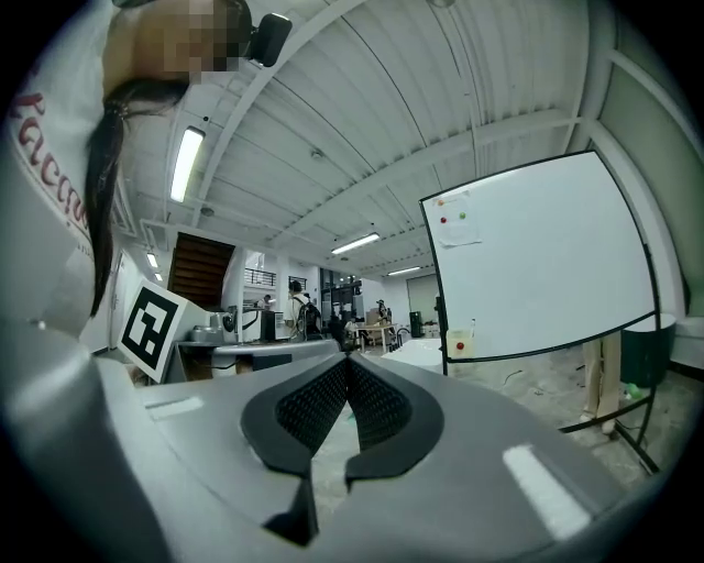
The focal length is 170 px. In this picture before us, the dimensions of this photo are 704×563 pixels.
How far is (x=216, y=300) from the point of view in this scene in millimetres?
3647

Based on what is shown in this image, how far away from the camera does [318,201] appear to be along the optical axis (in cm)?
242.3

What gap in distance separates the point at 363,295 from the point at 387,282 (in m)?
0.825

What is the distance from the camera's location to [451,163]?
170.0 centimetres

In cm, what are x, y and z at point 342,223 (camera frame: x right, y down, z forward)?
(-17.8, -102.8, 309.7)

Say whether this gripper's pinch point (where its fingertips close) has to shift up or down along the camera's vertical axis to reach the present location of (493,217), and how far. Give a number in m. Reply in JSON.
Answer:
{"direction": "up", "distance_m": 0.334}

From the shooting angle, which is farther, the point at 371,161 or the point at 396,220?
the point at 396,220

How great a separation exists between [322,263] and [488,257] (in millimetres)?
3835

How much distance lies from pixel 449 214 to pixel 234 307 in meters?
3.481

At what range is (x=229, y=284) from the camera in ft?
10.799

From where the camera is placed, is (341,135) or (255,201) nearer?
(341,135)

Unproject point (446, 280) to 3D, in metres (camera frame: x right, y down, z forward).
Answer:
(0.448, 0.018, 0.728)

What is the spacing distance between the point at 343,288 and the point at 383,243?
1.774 meters

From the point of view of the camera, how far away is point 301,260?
12.654 ft

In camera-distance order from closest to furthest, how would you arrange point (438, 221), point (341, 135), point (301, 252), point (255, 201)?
point (438, 221), point (341, 135), point (255, 201), point (301, 252)

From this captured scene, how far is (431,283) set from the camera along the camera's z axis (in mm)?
4664

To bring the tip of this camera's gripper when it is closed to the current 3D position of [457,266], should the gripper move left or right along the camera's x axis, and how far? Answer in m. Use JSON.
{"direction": "right", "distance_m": 0.502}

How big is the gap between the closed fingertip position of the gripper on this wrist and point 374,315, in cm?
476.7

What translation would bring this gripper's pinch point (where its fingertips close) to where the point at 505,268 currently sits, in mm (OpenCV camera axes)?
(673, -89, 462)

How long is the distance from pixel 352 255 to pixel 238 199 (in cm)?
272.0

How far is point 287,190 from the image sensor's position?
2.112 m

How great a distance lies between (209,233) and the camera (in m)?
2.476

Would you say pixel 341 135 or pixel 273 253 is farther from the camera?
pixel 273 253

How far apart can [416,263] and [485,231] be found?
390.3 centimetres

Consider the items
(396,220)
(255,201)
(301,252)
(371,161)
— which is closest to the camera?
(371,161)

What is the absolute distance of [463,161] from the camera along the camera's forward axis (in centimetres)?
163.7

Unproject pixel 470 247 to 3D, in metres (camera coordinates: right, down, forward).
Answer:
(0.552, -0.136, 0.673)
